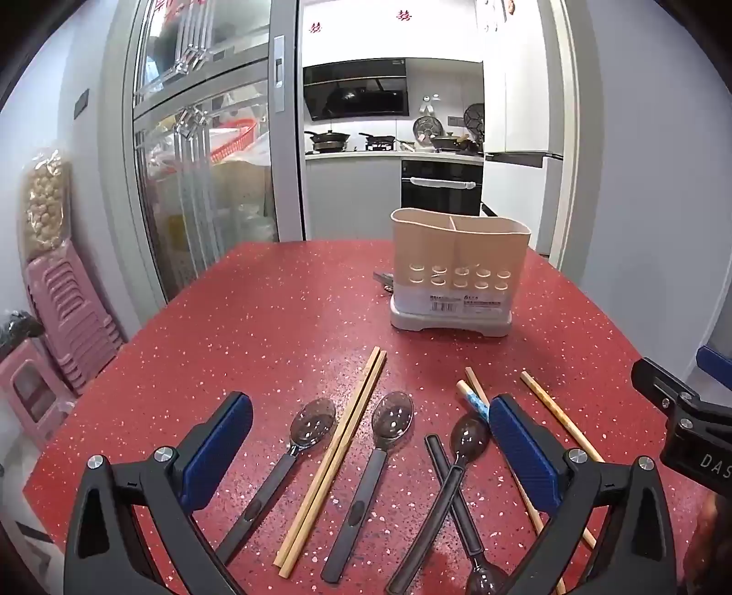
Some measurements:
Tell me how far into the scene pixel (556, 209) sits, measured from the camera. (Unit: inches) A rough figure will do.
Somewhere near 23 in.
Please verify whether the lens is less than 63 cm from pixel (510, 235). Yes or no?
yes
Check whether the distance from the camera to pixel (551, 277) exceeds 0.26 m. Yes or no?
yes
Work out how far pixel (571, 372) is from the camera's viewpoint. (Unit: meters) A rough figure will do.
It's roughly 0.26 m from the lens.
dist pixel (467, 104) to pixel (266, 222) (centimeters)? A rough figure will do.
About 214 cm apart.
